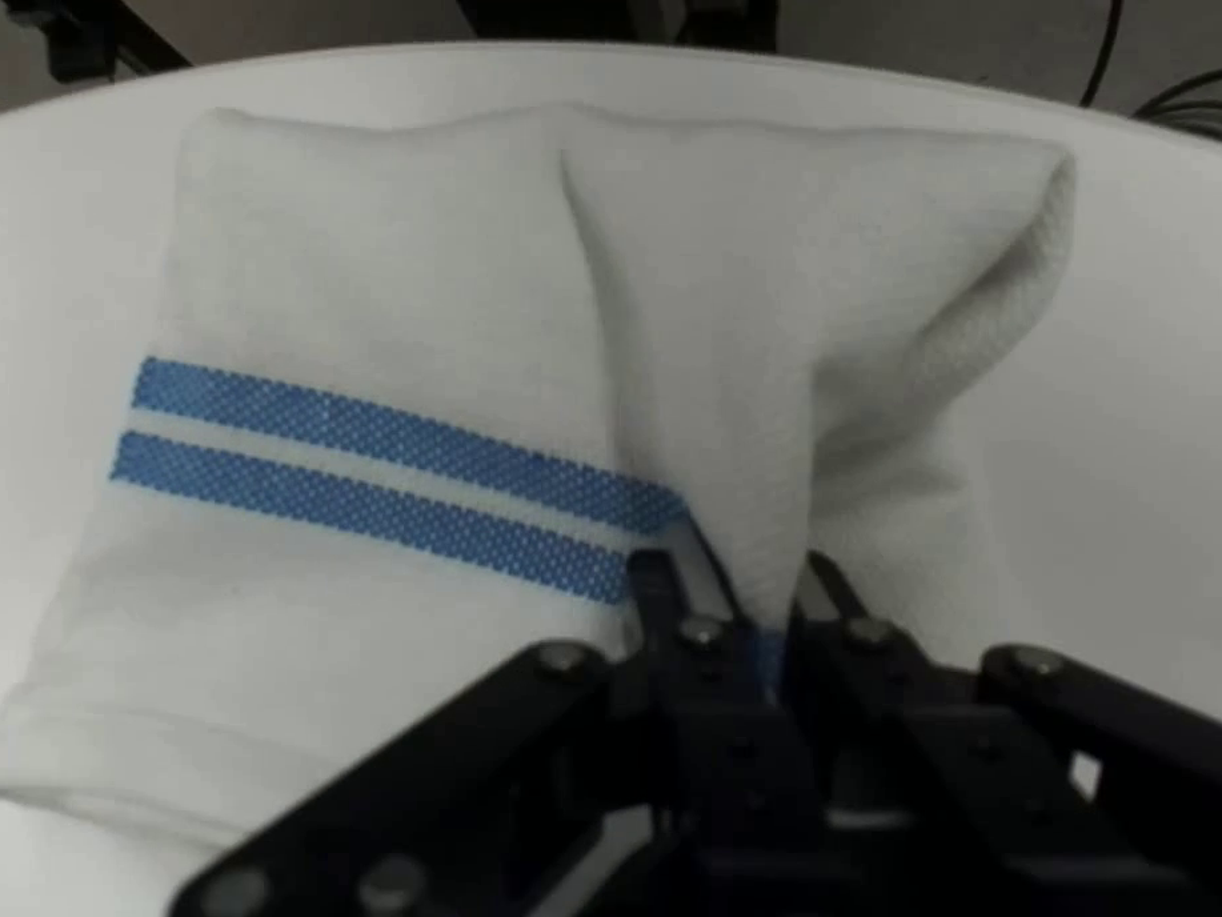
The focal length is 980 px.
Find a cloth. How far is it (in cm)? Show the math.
Pixel: (408, 253)
Edge pixels: (113, 458), (964, 514)
Span in pixels = √((964 - 113)² + (514 - 458)²) = 853 px
Real span ≈ 15.7 cm
Distance from the camera = focal length · real span / span in pixels = 980 · 15.7 / 853 = 18.0 cm
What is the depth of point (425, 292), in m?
0.18
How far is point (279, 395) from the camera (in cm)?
18.5
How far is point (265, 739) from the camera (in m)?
0.18
